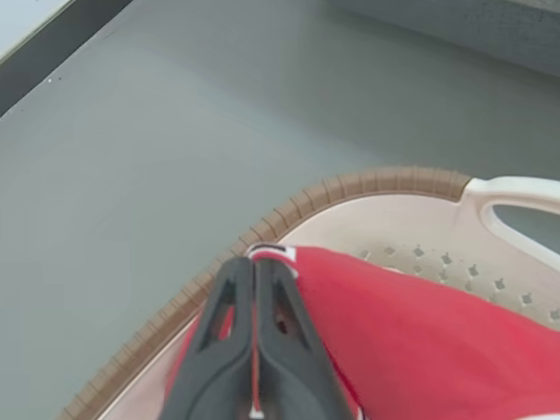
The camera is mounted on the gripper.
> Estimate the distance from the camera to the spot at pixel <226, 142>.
46.2 cm.
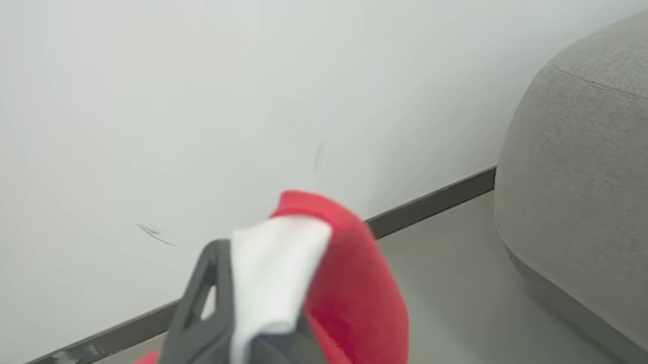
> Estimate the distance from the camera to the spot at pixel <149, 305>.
72.1 cm.
